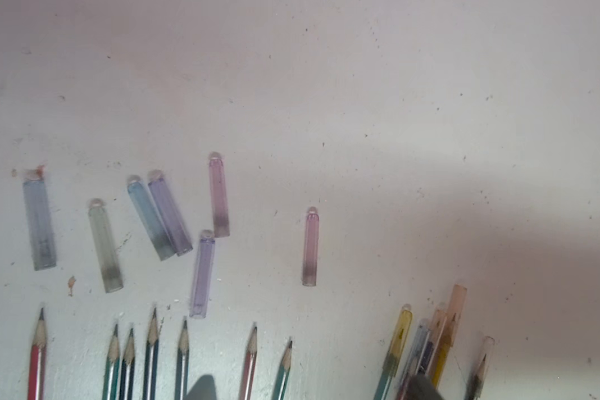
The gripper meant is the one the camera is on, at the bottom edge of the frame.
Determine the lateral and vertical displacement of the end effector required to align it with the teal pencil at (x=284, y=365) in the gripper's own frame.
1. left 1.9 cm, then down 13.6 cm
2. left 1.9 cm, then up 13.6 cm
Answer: 1
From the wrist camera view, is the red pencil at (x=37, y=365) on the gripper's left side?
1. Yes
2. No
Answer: 1
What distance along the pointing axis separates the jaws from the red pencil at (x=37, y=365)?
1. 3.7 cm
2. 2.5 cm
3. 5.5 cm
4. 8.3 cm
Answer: 4
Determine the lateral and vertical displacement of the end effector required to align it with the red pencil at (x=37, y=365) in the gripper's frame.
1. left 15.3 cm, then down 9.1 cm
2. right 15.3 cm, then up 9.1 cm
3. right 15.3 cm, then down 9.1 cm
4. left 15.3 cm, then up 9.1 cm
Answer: 1
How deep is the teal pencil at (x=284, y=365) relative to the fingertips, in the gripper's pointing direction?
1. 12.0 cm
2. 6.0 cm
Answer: 1
